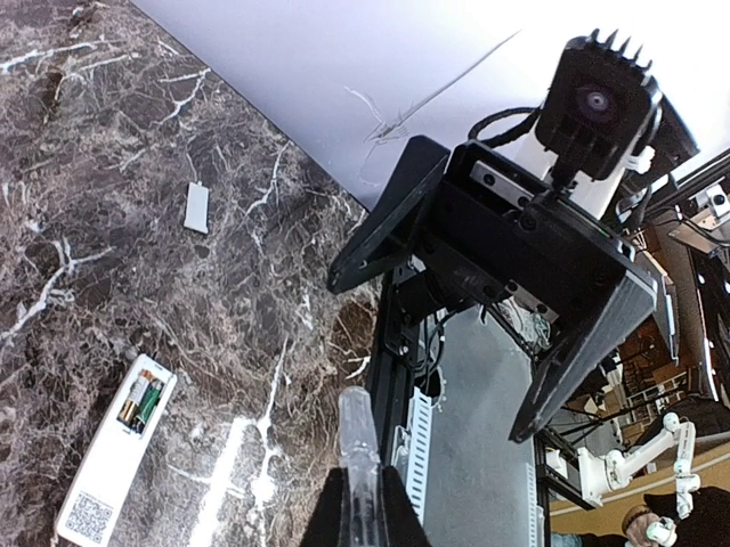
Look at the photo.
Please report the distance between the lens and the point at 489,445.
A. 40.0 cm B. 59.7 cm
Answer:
B
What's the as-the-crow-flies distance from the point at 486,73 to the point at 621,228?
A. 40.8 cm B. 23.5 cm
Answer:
A
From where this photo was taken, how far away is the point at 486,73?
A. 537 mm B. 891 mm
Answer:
A
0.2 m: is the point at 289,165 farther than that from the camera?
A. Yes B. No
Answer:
A
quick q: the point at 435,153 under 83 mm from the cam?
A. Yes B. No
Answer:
B
